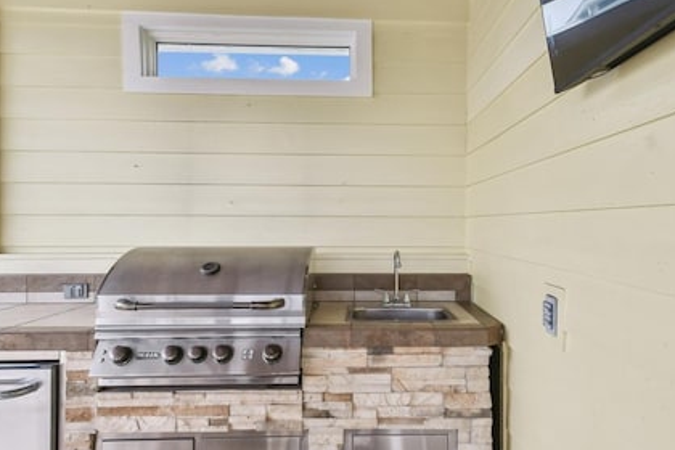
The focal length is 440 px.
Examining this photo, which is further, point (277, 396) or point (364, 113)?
point (364, 113)

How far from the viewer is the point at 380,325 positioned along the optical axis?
1666 millimetres

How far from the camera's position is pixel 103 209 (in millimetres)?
2371

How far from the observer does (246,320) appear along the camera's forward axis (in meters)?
1.71

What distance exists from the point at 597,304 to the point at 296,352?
3.46 ft

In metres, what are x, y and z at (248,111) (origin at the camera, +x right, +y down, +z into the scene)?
(-0.45, -0.59, 2.32)

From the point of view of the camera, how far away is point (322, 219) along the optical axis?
7.64ft

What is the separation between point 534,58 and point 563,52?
16.9 inches

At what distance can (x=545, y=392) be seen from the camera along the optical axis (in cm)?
133

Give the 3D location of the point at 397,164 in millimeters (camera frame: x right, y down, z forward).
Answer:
(331, -321, 2303)

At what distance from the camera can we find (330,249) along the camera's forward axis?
7.63ft

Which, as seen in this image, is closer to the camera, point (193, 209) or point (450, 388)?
point (450, 388)

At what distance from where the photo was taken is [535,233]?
4.53 ft

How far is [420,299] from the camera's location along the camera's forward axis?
7.37 ft

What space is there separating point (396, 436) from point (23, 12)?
8.88 feet

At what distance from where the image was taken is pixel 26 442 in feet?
5.54

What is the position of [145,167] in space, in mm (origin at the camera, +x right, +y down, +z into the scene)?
(-980, -296, 2356)

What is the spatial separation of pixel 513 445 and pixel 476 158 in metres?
1.27

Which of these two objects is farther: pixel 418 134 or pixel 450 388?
pixel 418 134

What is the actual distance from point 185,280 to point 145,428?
1.80 ft

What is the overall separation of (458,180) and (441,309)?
698 mm
